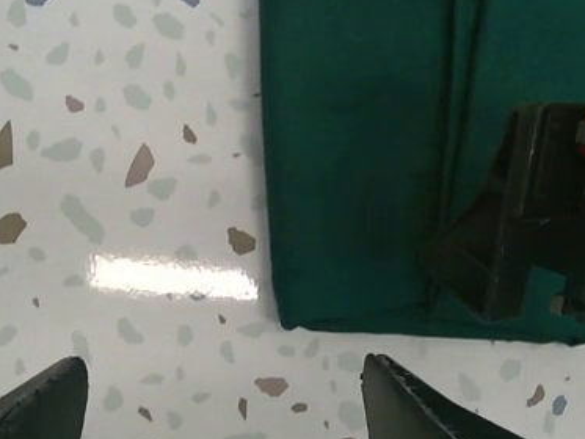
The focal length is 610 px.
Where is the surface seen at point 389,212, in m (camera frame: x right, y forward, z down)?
(0.060, 0.386, -0.004)

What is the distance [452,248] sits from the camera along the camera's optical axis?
0.325m

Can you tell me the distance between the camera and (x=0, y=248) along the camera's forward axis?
31.4cm

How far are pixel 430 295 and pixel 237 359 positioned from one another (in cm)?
12.7

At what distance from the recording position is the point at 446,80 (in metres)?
0.412

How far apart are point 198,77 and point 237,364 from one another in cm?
17.4

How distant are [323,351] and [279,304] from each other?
0.046 meters

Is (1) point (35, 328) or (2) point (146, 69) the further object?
(2) point (146, 69)

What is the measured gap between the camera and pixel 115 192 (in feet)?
1.124

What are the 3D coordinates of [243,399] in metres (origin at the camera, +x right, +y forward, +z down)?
(-0.029, 0.352, 0.105)

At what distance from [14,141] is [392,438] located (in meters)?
0.282

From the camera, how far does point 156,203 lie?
35.1cm

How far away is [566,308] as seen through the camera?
28.2 centimetres

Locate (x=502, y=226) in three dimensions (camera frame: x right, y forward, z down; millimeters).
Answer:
(93, 277, 3)

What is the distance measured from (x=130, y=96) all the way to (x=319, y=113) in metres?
0.114

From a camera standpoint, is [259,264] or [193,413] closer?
[193,413]

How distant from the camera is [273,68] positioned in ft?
1.243

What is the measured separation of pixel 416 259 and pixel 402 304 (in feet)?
0.099

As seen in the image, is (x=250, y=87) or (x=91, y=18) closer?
(x=91, y=18)

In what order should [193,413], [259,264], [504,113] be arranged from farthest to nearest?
[504,113] → [259,264] → [193,413]

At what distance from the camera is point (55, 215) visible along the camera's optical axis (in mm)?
328

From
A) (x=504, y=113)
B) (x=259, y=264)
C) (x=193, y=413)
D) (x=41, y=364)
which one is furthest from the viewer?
(x=504, y=113)

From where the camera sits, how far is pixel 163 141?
359 mm
